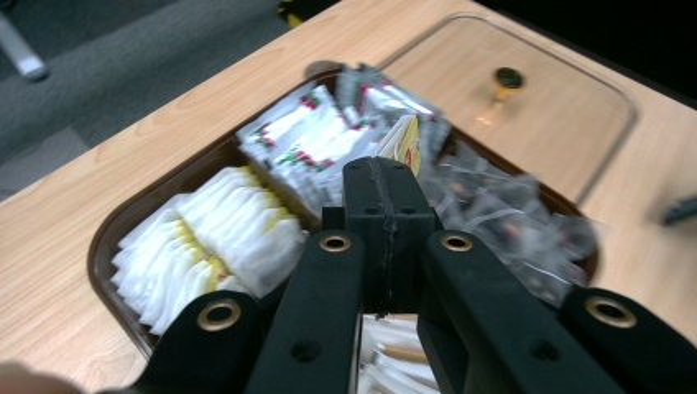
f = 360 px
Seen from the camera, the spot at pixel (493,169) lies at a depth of 26.1 centimeters.
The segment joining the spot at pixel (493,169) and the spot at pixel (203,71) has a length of 143.2 centimeters.
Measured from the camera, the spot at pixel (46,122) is 124.8 centimeters away.
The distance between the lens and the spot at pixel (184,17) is 159.2 centimeters.
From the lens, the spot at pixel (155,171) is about 32.0 centimeters away.
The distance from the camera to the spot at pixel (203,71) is 142.0 centimeters.
